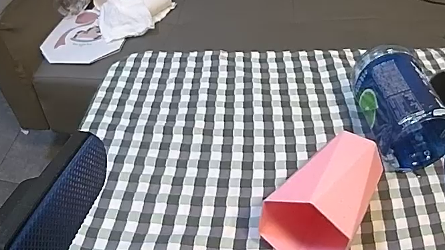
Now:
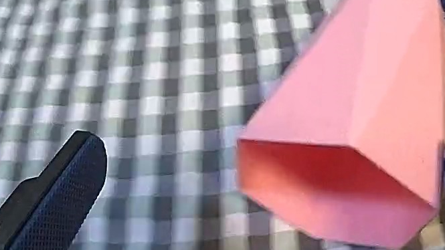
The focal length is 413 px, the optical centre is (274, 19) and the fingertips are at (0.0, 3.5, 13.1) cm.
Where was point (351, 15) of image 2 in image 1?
[325, 152]
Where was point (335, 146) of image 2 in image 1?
[306, 205]
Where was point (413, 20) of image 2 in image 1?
[355, 158]
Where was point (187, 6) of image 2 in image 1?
[235, 139]
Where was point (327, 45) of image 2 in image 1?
[310, 167]
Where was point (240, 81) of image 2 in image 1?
[264, 185]
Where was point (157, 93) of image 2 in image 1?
[214, 185]
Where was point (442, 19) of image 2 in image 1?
[379, 160]
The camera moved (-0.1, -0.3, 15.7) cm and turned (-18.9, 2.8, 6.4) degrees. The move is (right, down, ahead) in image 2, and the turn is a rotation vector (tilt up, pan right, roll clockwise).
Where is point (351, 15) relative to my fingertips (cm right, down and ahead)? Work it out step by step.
Match in image 1: (325, 152)
Lens distortion: small
Corrected for the turn = (325, 152) rotated by (18.9, -2.8, -6.4) degrees = (309, 6)
Shift in x = 309 - 351 = -42 px
Pixels from centre = 309 - 274 = 35 px
Depth = (focal length · move right - pixels from centre · move ahead) / shift = (413 · (-0.1) - 35 · 15.7) / (-42) = (-41.3 - 549.5) / (-42) = -590.8 / (-42) = 14.1 cm
Right of the camera = (x - centre x) · depth / focal length = (351 - 274) · 14.1 / 413 = 2.6 cm
Down from the camera = (y - centre y) · depth / focal length = (15 - 19) · 14.1 / 413 = -0.1 cm
From the fingertips = (right, down, depth) - fingertips = (2.6, -0.1, 14.1) - (0.0, 3.5, 13.1) = (2.6, -3.6, 1.0) cm
Between the fingers? no
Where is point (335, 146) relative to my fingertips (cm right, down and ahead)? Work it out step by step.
Match in image 1: (306, 205)
Lens distortion: too large to triangulate
Depth ≈ 9.9 cm
Right of the camera = (x - centre x) · depth / focal length = (335 - 274) · 9.9 / 413 = 1.5 cm
Down from the camera = (y - centre y) · depth / focal length = (146 - 19) · 9.9 / 413 = 3.0 cm
From the fingertips = (right, down, depth) - fingertips = (1.5, 3.0, 9.9) - (0.0, 3.5, 13.1) = (1.5, -0.5, -3.2) cm
Between the fingers? maybe
